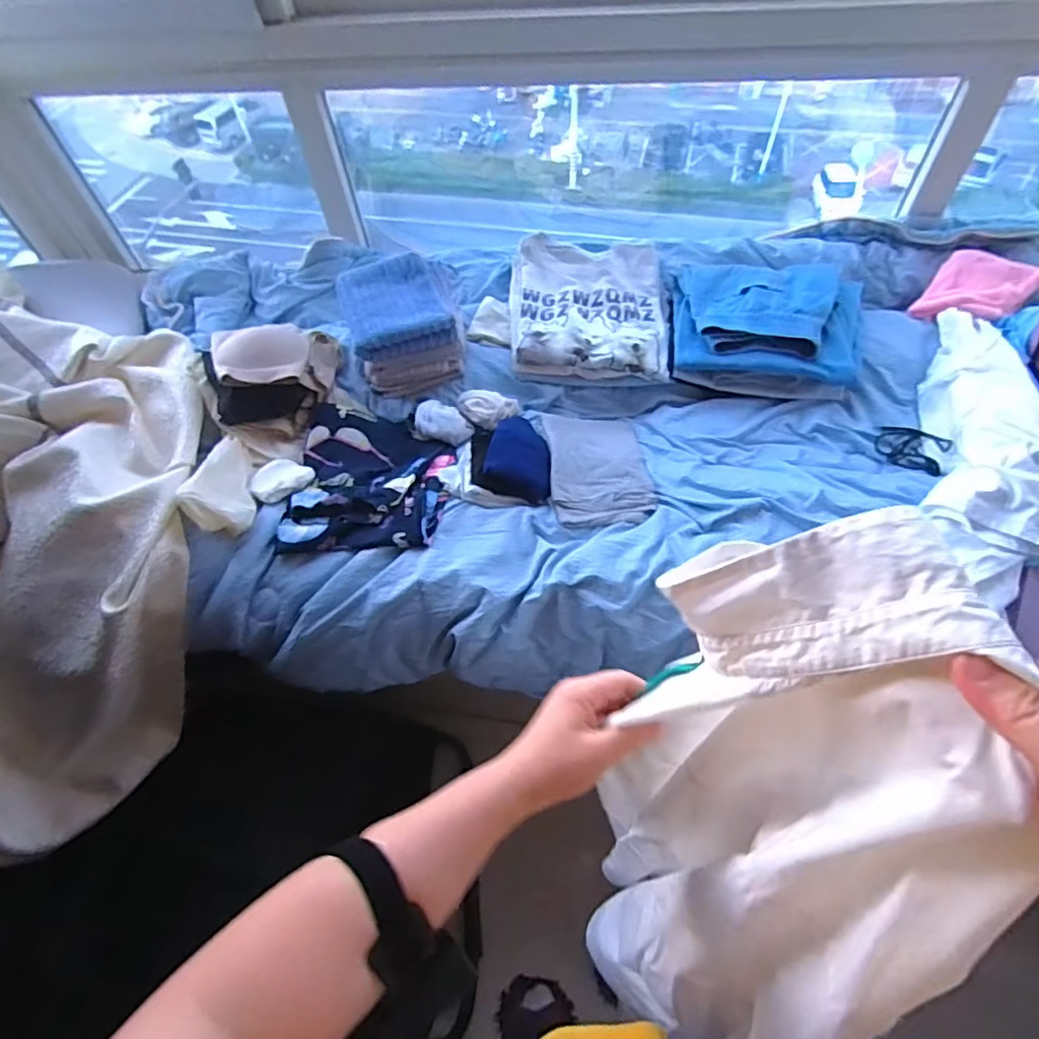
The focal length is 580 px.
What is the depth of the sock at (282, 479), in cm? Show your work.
Opposite edges: (253, 496), (311, 467)
Real size ≈ 10.0 cm
Size in pixels = √((311 − 253)² + (496 − 467)²) = 65 px
Distance from the camera = focal length × real size / size in pixels = 580 × 10.0 / 65 = 89.2 cm
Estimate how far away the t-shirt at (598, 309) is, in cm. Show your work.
Opposite edges: (508, 307), (667, 307)
Real size ≈ 29.5 cm
Size in pixels = 667 − 508 = 159 px
Distance from the camera = focal length × real size / size in pixels = 580 × 29.5 / 159 = 107.6 cm
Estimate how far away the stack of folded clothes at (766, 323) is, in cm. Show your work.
Opposite edges: (671, 334), (860, 334)
Real size ≈ 33.3 cm
Size in pixels = 860 − 671 = 189 px
Distance from the camera = focal length × real size / size in pixels = 580 × 33.3 / 189 = 102.2 cm
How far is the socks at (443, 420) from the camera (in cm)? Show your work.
Opposite edges: (413, 414), (474, 432)
Real size ≈ 10.6 cm
Size in pixels = √((474 − 413)² + (432 − 414)²) = 64 px
Distance from the camera = focal length × real size / size in pixels = 580 × 10.6 / 64 = 96.1 cm
